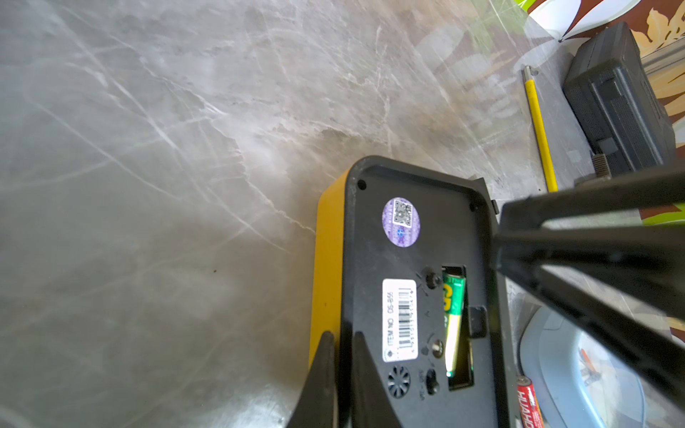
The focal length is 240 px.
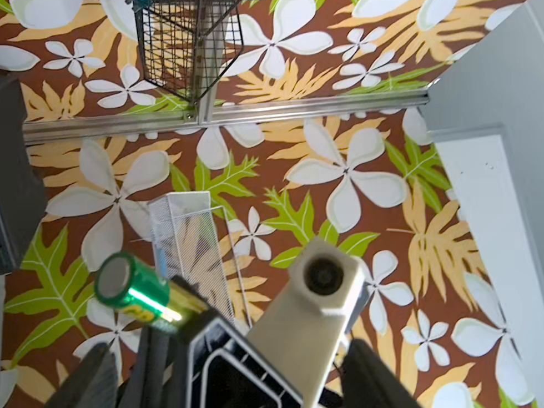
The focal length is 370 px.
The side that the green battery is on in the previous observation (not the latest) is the right.
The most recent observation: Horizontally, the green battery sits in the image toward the left.
